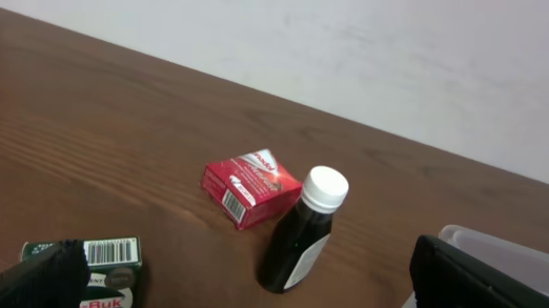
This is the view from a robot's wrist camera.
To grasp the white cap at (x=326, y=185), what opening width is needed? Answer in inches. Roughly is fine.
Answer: 1 in.
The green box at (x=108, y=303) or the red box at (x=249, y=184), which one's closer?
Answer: The green box.
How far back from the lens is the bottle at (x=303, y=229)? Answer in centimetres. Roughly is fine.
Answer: 25 cm.
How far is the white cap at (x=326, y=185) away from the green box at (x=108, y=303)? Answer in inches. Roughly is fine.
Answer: 6 in.
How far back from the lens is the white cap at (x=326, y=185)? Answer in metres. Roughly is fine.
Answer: 0.24 m.
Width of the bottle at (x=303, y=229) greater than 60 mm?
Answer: No.
